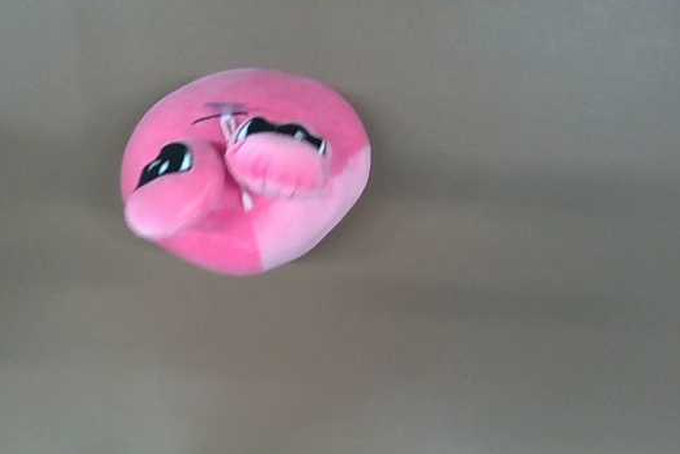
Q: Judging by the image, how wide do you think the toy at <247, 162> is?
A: Roughly 15.5 cm.
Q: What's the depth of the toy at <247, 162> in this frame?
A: Estimated at 26.3 cm.
